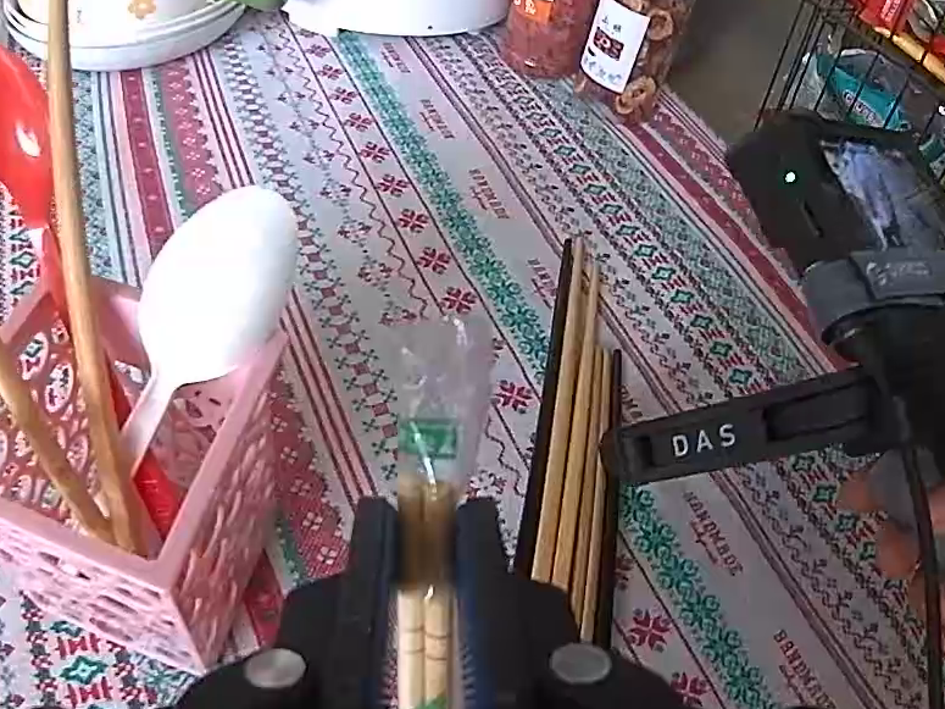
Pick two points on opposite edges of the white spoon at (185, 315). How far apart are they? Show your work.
Actual size ≈ 3.2 cm
Endpoints: (145, 275), (235, 366)
Size in pixels = √((235 − 145)² + (366 − 275)²) = 128 px
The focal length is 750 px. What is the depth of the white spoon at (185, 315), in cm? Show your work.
Depth = focal length × actual size / size in pixels = 750 × 3.2 / 128 = 18.8 cm
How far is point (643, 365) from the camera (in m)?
0.337
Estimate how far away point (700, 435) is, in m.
0.208
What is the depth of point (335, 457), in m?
0.284
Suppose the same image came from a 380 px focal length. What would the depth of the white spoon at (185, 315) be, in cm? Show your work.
Depth = focal length × actual size / size in pixels = 380 × 3.2 / 128 = 9.5 cm
